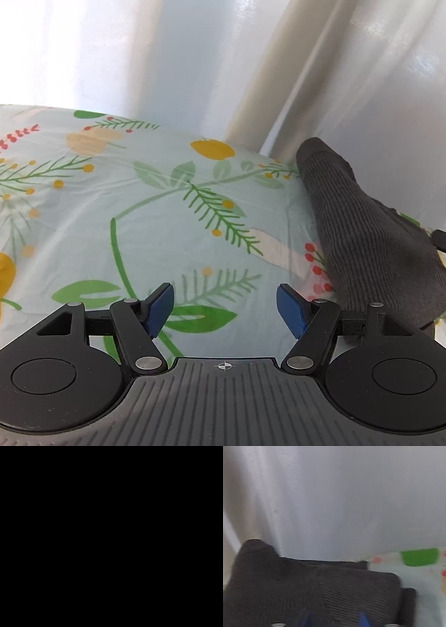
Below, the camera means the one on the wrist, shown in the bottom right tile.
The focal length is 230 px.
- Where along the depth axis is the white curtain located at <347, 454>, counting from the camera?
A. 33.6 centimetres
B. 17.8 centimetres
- A.
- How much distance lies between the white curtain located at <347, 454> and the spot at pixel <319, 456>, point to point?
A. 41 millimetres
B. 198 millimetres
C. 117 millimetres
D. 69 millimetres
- A.
